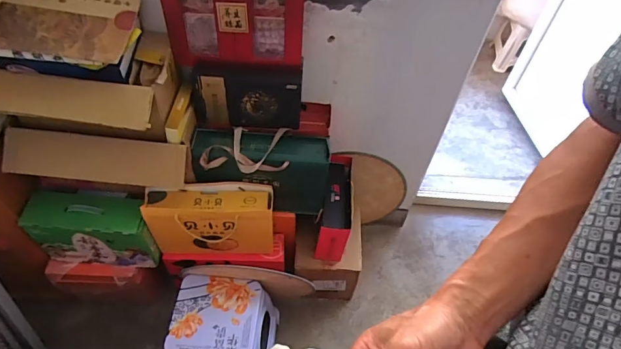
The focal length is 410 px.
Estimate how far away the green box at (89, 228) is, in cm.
119.5
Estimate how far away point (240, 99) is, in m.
1.04
